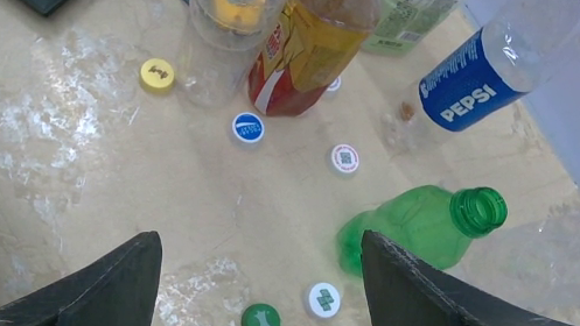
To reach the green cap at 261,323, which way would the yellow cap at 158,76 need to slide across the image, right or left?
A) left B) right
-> B
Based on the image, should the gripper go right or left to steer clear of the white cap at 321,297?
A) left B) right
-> A
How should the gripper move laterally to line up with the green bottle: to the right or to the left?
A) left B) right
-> B
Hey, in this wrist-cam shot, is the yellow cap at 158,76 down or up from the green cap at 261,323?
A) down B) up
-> B
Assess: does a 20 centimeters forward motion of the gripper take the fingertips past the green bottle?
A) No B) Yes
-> B
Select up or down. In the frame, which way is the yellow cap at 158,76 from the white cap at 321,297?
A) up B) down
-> A
